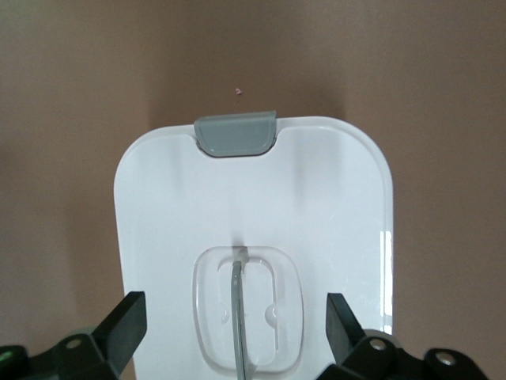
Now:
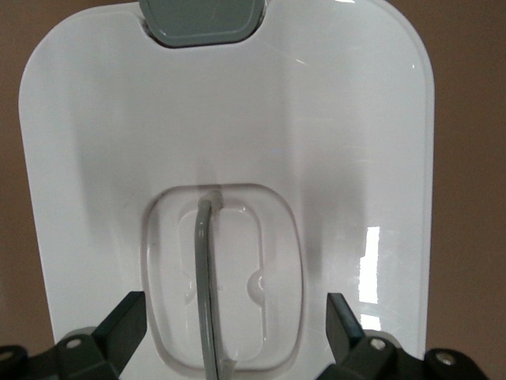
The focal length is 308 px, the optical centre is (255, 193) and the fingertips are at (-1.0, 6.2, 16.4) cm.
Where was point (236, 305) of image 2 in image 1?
[257, 327]
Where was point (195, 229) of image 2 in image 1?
[231, 273]
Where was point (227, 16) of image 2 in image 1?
[252, 140]
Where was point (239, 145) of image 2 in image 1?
[260, 221]
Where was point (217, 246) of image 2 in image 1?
[244, 287]
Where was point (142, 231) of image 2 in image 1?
[193, 275]
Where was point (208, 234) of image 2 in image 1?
[239, 278]
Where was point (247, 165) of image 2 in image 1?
[265, 234]
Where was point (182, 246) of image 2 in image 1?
[220, 286]
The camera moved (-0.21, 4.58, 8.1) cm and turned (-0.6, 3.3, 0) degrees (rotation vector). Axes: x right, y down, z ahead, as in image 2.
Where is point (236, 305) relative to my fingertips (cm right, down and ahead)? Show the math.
In image 1: (257, 327)
Lens distortion: small, but the point shifts too little to triangulate reliably
Depth by eye ≈ 18.5 cm
Right of the camera = (x - centre x) * depth / focal length = (236 - 255) * 18.5 / 308 = -1.1 cm
Down from the camera = (y - centre y) * depth / focal length = (305 - 193) * 18.5 / 308 = 6.7 cm
From the fingertips = (right, down, depth) - fingertips = (-1.1, 6.7, 18.5) - (-1.0, 6.2, 16.4) = (-0.1, 0.5, 2.1) cm
Between the fingers? no
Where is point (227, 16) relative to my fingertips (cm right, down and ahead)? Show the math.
In image 1: (252, 140)
Lens distortion: small
Without the rotation = (252, 140) rotated by (0.6, -3.3, 0) degrees = (234, 137)
Parallax in y = 137 - 16 = 121 px
Pixels from centre = 137 - 193 = -56 px
Depth = (focal length * move down - pixels from centre * move ahead) / parallax = (308 * 4.58 - (-56) * 8.1) / 121 = (1410.64 - (-453.6)) / 121 = 1864.24 / 121 = 15.4 cm
Right of the camera = (x - centre x) * depth / focal length = (227 - 255) * 15.4 / 308 = -1.4 cm
Down from the camera = (y - centre y) * depth / focal length = (16 - 193) * 15.4 / 308 = -8.9 cm
From the fingertips = (right, down, depth) - fingertips = (-1.4, -8.9, 15.4) - (-1.0, 6.2, 16.4) = (-0.4, -15.1, -1.0) cm
Between the fingers? no
